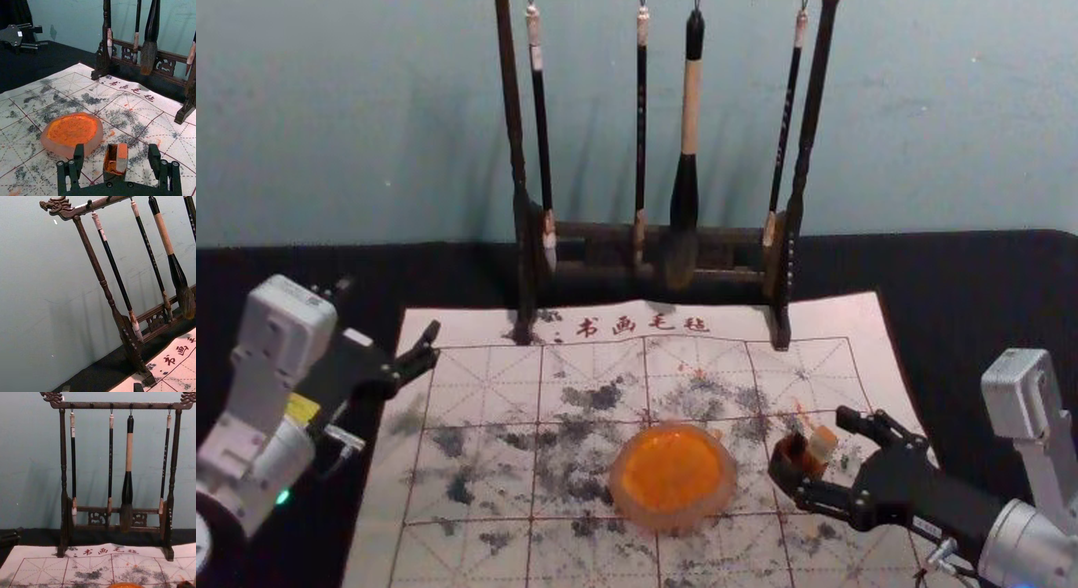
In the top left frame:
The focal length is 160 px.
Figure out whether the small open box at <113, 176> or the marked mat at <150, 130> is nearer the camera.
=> small open box
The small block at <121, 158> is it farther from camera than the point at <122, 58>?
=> No.
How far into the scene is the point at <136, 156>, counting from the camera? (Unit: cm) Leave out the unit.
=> 23.6
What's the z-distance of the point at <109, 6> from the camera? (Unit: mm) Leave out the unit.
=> 354
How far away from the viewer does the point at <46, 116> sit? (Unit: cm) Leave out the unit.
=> 32.9
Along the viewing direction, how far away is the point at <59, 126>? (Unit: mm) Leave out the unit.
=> 283
